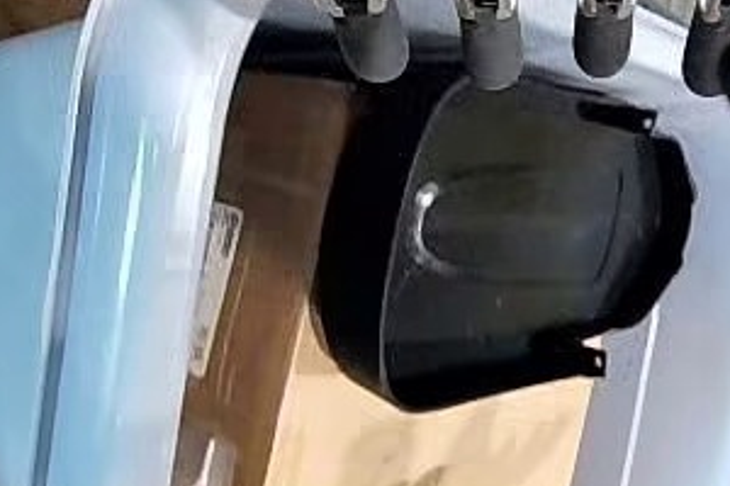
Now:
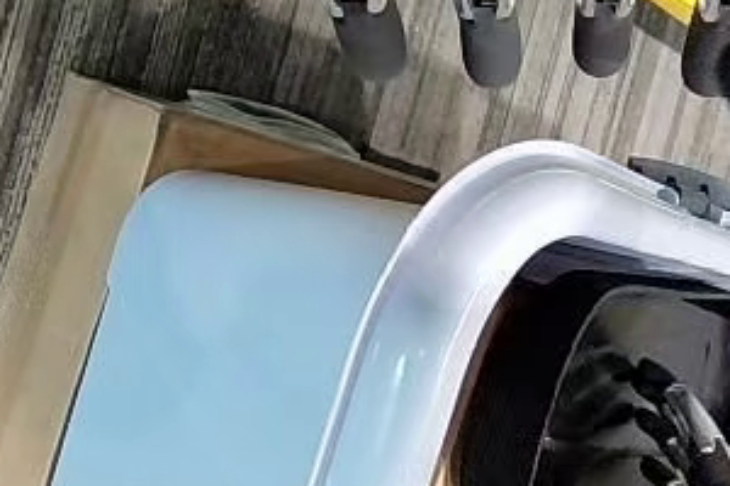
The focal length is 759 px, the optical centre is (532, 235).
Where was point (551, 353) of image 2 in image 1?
[400, 150]
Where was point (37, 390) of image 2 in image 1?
out of view
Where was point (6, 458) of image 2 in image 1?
out of view
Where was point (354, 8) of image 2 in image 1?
on the gripper
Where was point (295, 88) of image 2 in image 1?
out of view
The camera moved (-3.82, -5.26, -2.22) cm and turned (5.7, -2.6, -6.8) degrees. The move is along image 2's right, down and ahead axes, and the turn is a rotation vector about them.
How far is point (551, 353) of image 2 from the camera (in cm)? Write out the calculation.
Match in image 1: (400, 150)
Lens distortion: small
Corrected for the turn = (400, 150) rotated by (-5.7, 2.6, 6.8) degrees = (442, 213)
Disparity in y = 213 - 353 = -140 px
Pixels from centre = 213 - 235 = -22 px
Depth = (focal length · move down - pixels from centre · move ahead) / disparity = (759 · (-5.26) - (-22) · (-2.22)) / (-140) = (-3992.34 - 48.84) / (-140) = -4041.18 / (-140) = 28.9 cm
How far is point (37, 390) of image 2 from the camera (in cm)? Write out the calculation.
Match in image 1: out of view, so can't triangulate
Depth by eye ≈ 44.1 cm
